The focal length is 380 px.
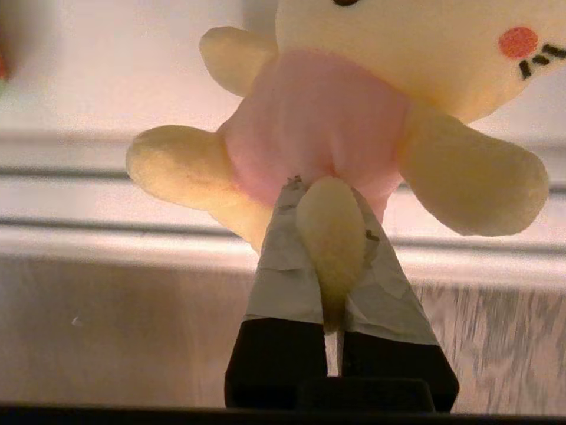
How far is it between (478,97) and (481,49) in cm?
1.5

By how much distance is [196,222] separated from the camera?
10.18 inches

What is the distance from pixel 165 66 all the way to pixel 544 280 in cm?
26.8

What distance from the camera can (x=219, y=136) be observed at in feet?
0.478

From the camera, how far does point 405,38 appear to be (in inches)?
4.71

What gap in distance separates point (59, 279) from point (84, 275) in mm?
29

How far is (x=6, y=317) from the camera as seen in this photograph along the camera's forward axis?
397mm

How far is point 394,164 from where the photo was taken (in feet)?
0.415

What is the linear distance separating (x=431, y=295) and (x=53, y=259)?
349 millimetres

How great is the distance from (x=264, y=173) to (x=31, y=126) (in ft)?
0.624

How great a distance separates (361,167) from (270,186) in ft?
0.109

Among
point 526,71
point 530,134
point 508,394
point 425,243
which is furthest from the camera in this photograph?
point 508,394

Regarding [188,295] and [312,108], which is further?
[188,295]

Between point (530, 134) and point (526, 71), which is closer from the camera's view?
point (526, 71)

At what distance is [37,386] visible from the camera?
42.3cm

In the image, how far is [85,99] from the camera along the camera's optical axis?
230 millimetres

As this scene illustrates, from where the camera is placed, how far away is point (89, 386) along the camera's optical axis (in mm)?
413

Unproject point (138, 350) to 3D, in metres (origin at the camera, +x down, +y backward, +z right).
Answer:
(0.141, -0.388, -0.148)

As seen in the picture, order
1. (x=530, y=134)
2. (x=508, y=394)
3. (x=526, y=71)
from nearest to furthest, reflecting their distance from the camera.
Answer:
(x=526, y=71), (x=530, y=134), (x=508, y=394)

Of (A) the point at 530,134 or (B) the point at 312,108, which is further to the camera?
(A) the point at 530,134

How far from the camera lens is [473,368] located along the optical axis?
343 mm

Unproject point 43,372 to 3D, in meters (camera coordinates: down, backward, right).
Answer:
(0.176, -0.416, -0.263)

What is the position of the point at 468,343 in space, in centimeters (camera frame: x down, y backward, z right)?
(11.6, -33.5, 16.5)
